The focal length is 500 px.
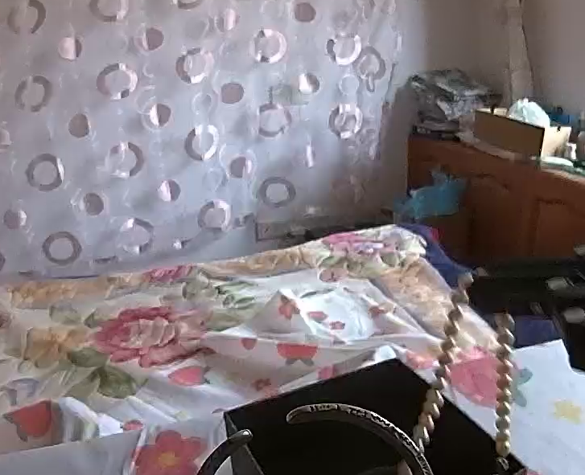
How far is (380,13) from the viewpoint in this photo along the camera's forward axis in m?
2.04

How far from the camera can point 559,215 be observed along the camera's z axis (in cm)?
150.9

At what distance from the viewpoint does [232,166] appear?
2058mm

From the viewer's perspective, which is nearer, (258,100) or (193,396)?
(193,396)

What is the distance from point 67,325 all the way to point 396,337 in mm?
736

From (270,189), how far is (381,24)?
90.3 cm

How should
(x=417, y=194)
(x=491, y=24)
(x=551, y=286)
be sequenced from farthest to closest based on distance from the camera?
(x=491, y=24) > (x=417, y=194) > (x=551, y=286)

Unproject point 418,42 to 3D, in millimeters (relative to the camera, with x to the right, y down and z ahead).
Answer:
(563, -943, 2160)

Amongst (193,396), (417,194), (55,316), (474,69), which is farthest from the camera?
(474,69)

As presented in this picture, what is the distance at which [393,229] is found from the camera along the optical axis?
1.49m

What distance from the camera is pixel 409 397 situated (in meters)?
0.31

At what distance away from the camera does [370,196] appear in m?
2.26

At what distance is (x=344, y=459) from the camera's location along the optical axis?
0.30 meters

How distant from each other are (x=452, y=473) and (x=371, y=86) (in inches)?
80.66

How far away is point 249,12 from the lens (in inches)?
73.86

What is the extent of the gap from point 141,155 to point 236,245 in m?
0.58

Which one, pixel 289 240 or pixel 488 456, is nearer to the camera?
pixel 488 456

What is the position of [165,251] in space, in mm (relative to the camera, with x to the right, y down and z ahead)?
(-536, 47, 2061)

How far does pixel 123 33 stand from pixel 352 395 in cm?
183.6

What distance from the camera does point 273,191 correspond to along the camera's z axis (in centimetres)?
214.5

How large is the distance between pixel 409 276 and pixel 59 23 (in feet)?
5.13

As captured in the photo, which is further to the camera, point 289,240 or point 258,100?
point 289,240

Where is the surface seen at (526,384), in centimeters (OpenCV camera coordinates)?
(20.2, 11.8, 37.9)
